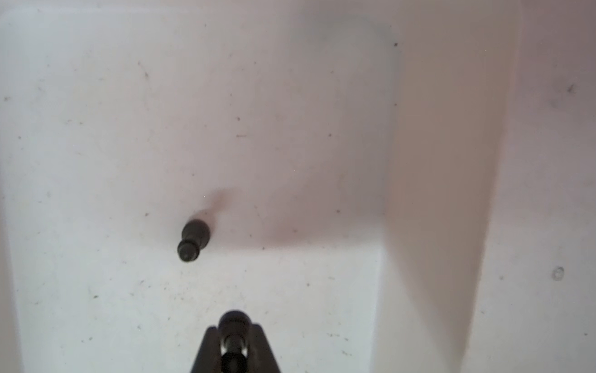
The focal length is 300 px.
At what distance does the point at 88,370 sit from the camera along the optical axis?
0.133 meters

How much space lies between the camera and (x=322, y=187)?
13.2 centimetres

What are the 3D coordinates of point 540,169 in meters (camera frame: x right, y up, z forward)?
(0.095, 0.007, 0.149)

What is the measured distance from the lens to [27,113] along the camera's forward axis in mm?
103

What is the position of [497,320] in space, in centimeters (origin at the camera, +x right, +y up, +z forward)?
(8.5, -5.5, 16.3)

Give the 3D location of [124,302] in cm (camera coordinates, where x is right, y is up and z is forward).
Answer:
(-7.9, -5.0, 12.8)

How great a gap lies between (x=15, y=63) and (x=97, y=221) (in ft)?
0.225

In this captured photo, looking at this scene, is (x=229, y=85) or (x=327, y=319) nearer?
(x=229, y=85)

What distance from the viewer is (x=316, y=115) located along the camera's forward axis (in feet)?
0.410

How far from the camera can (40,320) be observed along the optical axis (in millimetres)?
123

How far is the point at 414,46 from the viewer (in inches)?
4.85

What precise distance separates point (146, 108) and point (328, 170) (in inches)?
3.06

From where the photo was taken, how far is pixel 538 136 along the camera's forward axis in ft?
0.476

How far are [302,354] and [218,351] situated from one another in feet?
0.259

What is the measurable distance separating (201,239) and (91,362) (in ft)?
0.274

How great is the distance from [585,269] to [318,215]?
117mm

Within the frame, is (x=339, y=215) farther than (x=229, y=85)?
Yes

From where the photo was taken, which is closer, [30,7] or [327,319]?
[30,7]

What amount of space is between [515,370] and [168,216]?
0.172 metres

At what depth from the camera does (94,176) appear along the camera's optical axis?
11.3cm

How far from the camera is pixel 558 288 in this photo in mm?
163
